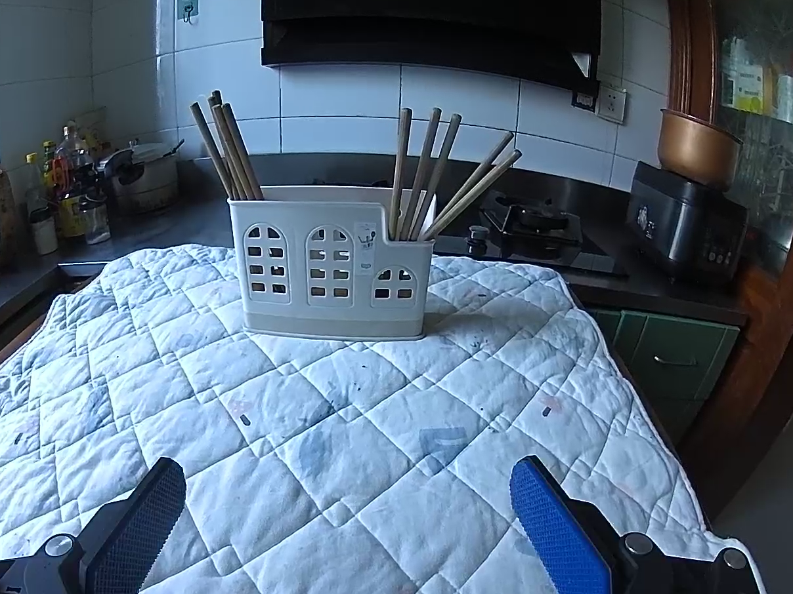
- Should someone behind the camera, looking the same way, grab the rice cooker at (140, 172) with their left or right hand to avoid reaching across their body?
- Left.
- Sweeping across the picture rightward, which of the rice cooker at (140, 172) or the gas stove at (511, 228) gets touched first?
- The rice cooker.
